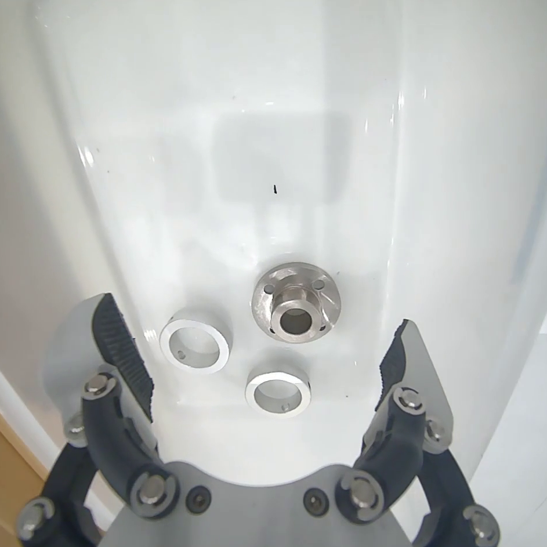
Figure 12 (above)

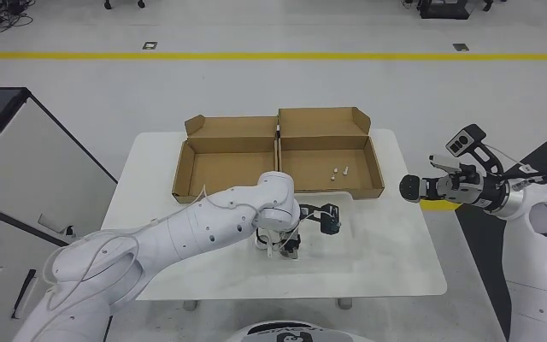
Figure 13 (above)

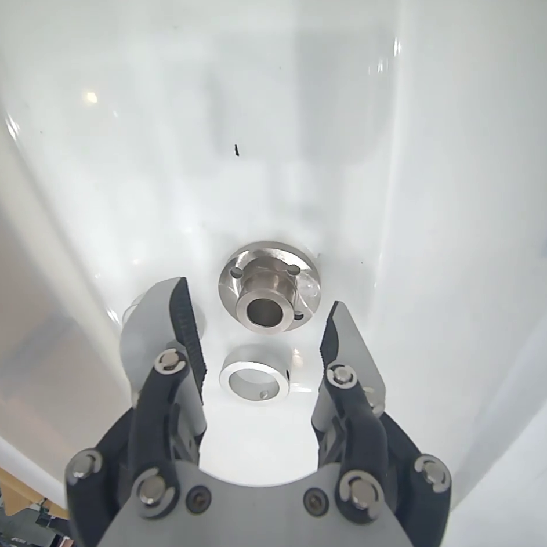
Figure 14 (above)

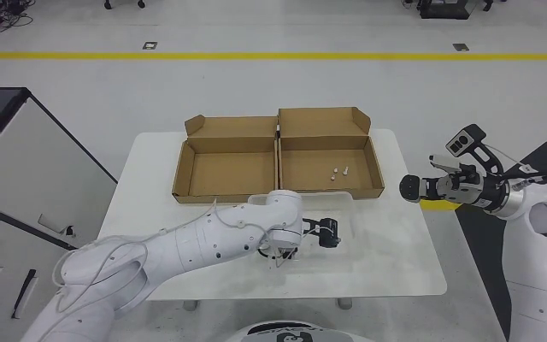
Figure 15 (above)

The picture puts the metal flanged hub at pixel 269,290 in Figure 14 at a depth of 0.133 m.
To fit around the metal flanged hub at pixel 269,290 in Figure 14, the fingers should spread 0.055 m.
